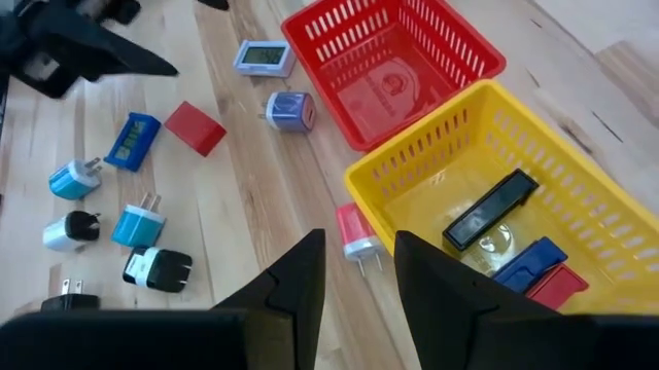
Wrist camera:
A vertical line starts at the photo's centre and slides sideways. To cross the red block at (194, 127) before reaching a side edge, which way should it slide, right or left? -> Left.
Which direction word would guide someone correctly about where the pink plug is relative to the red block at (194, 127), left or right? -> Right.
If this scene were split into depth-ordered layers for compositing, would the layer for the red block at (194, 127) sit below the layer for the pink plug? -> Yes.
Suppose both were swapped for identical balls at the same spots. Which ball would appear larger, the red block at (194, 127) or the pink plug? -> The pink plug.
